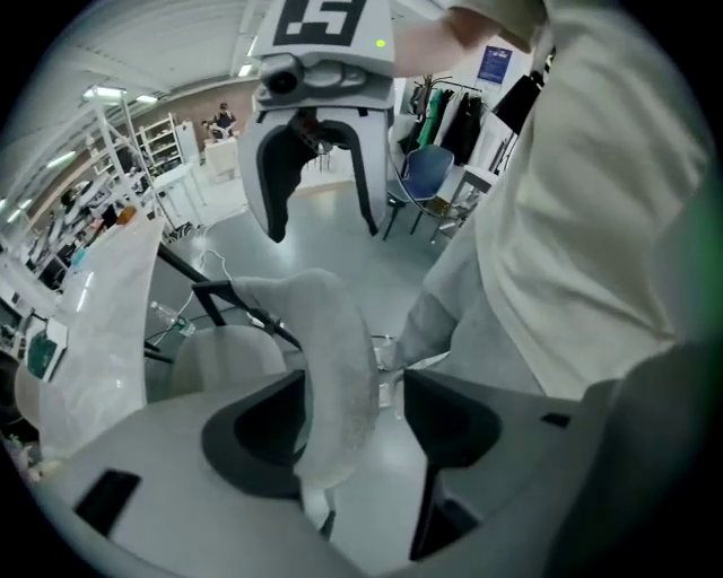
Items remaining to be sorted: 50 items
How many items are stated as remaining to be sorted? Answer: 50 items
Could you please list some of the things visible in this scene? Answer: Chairs, a table, hanging clothes, a bottle, shelves
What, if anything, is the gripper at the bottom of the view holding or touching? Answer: A soft, light grey fabric-like item
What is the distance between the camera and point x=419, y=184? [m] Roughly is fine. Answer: 1.4 meters
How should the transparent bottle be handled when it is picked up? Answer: Grip it gently around its body so that it is not crushed.
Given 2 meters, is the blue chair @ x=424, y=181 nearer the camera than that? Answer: yes
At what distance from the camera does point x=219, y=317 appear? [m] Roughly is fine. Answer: 0.4 meters
